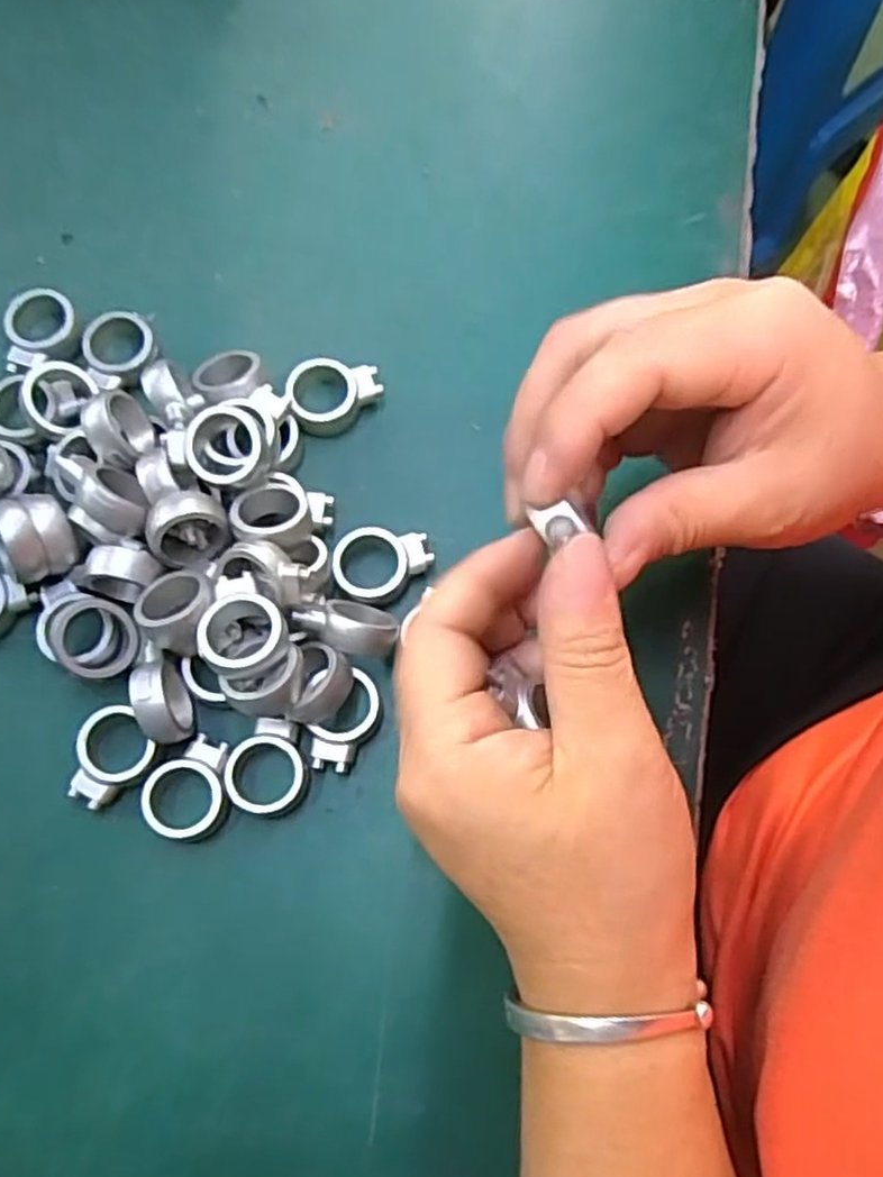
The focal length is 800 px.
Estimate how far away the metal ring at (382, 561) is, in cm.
27.7
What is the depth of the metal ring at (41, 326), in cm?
29.7
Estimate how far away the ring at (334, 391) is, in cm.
28.9
